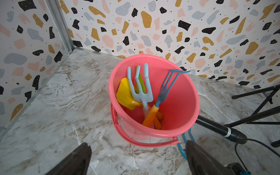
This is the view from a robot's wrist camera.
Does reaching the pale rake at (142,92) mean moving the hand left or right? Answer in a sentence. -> To grasp the pale rake at (142,92), the jaws have to slide right.
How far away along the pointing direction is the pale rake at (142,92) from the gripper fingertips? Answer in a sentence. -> Ignoring sideways offset, the pale rake at (142,92) is ahead of the fingertips along the gripper's axis by 0.170 m.
